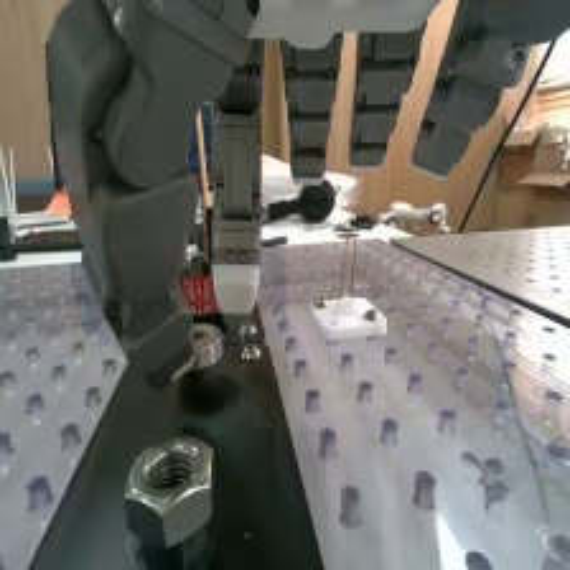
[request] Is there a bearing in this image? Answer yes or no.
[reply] yes
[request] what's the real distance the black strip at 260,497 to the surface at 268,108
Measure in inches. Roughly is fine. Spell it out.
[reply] one hundred seven inches
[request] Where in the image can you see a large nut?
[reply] 174,507
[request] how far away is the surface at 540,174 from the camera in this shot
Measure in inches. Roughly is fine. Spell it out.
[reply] one hundred two inches
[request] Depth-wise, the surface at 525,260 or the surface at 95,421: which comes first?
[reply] the surface at 95,421
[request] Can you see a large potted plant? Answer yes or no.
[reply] no
